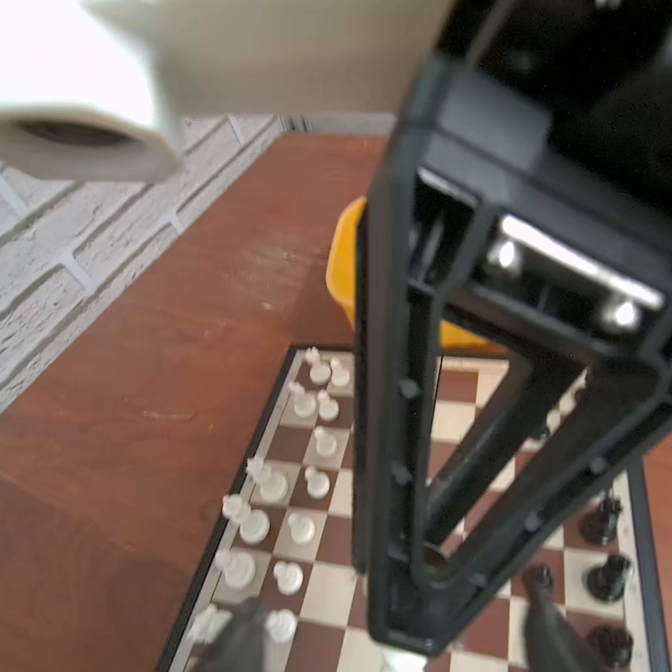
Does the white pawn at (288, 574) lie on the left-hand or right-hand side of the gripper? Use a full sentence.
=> To center on the white pawn at (288, 574), the arm must translate left.
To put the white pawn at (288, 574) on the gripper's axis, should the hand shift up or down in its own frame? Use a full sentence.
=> To aim directly at the white pawn at (288, 574), the end effector must shift, in its own frame, down.
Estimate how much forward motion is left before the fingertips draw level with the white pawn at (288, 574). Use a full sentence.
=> The forward distance from the fingertips along the tool axis to the white pawn at (288, 574) is 5.5 inches.
